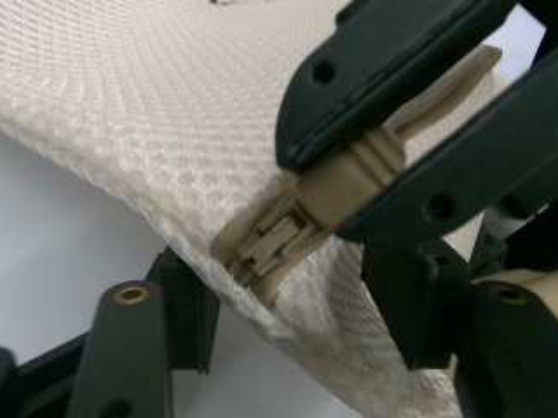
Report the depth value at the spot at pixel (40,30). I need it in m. Roughly 0.107 m
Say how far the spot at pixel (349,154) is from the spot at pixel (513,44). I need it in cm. Roughly 38.9 cm
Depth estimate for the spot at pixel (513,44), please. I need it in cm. Roughly 35.0 cm
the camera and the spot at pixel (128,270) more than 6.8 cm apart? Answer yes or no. Yes
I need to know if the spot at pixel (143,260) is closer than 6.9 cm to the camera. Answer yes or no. No
